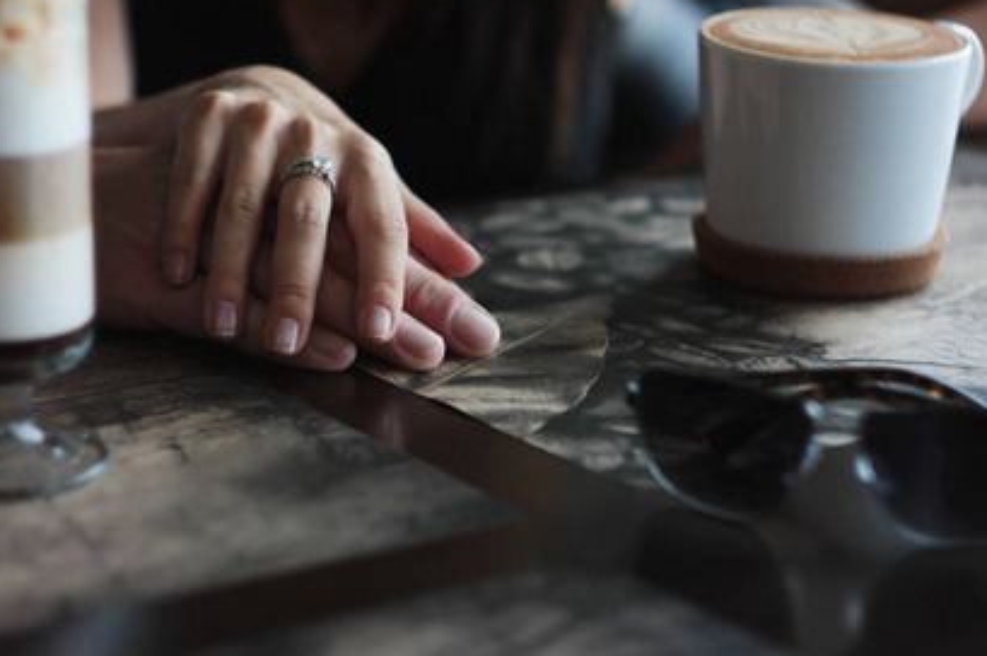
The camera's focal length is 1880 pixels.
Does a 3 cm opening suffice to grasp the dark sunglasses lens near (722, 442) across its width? No
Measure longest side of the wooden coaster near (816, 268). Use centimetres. 8.3
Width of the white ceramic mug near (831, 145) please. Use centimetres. 8.7
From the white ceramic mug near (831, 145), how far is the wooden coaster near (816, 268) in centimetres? 4.4
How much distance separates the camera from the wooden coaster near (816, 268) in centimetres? 65.7
